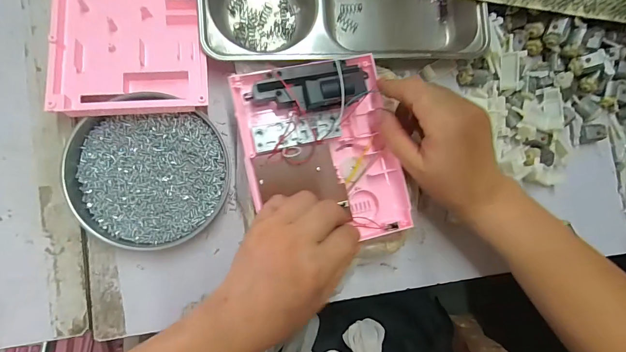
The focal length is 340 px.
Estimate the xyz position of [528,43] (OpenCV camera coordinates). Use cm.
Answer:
(24.0, -14.8, 38.0)

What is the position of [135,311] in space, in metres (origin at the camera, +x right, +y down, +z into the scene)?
(-0.163, 0.124, 0.312)

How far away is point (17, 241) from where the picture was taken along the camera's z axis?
0.965ft

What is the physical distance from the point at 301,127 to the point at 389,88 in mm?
81

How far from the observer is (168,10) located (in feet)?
1.040

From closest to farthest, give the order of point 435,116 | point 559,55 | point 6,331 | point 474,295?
point 435,116, point 6,331, point 559,55, point 474,295

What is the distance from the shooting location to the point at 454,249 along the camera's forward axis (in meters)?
0.366

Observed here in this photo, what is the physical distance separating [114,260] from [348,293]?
223 millimetres

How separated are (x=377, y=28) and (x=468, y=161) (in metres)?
0.187

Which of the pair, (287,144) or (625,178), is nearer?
(287,144)

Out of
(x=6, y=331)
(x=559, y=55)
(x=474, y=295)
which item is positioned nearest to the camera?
(x=6, y=331)

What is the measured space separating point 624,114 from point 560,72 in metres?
0.104

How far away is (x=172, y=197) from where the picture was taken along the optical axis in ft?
1.030

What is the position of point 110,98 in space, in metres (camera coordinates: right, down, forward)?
(-0.176, -0.067, 0.295)

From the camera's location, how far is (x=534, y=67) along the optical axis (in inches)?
15.02

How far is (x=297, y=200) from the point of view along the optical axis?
0.870 feet

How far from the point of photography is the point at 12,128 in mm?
300

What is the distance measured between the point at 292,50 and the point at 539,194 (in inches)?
12.41

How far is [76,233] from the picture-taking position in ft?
0.990

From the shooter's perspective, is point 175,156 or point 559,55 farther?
point 559,55

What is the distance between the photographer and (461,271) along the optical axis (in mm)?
364

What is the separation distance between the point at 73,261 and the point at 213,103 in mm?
189
